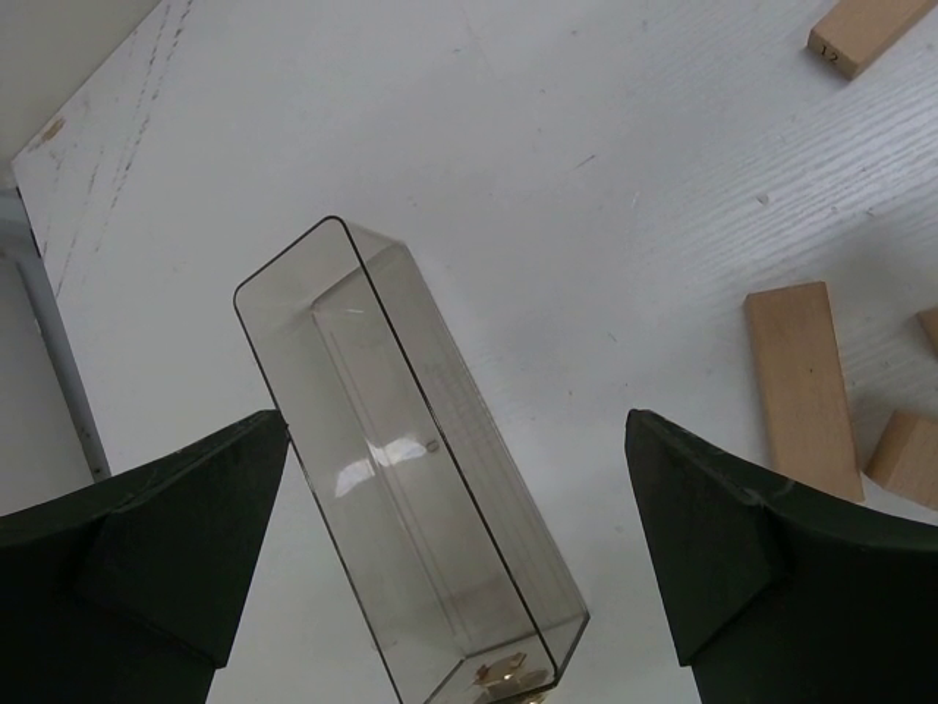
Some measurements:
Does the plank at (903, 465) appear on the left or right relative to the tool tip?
Right for the plank at (903, 465).
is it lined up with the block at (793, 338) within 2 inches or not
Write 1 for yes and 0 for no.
0
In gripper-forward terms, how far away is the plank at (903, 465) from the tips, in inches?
0.7 inches more.
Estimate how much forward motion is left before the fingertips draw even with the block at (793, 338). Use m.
0.072 meters from the fingertips.
